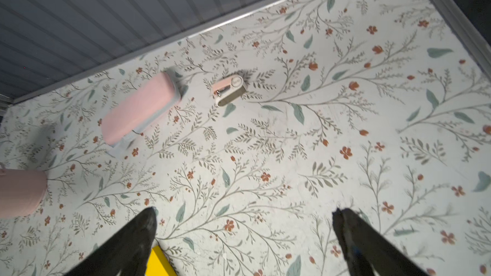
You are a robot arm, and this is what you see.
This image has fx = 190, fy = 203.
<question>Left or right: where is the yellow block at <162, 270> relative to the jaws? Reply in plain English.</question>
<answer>In this image, the yellow block at <162, 270> sits on the gripper's left.</answer>
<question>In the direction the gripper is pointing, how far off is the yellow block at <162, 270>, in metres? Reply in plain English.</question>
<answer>The axial distance from the jaws to the yellow block at <162, 270> is 0.088 metres.</answer>
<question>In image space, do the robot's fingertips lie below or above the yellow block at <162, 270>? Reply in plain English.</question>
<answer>The robot's fingertips appear above the yellow block at <162, 270> in the shot.</answer>
